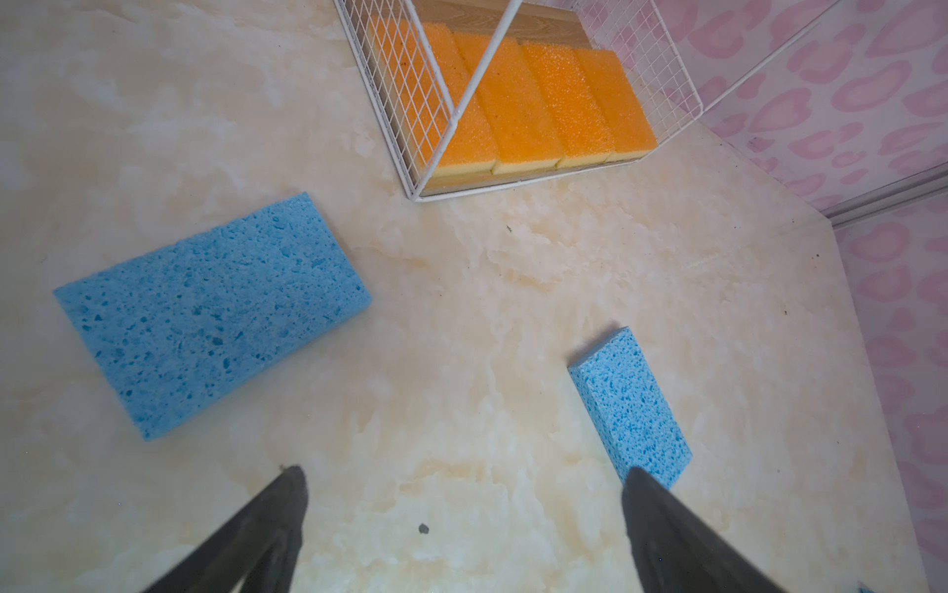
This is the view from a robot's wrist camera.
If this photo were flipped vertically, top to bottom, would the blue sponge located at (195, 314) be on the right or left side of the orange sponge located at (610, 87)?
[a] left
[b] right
a
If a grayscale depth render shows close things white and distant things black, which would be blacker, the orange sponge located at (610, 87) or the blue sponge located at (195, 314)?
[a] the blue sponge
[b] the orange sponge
b
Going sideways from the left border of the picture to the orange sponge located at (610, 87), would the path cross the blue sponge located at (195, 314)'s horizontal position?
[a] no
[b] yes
b
